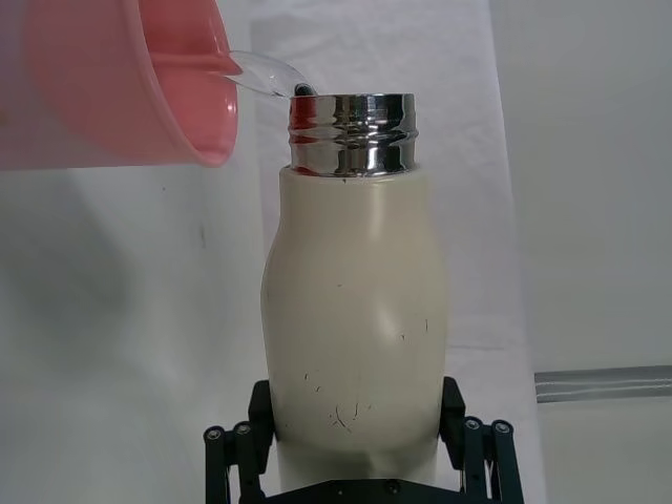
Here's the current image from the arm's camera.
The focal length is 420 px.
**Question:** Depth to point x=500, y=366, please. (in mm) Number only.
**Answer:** 498

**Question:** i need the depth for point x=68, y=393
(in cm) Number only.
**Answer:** 17

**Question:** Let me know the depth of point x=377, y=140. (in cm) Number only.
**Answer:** 12

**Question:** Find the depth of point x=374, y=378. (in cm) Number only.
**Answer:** 13

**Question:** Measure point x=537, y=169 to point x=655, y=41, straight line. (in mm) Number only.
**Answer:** 285

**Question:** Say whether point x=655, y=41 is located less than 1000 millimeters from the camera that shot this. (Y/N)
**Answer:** Y.

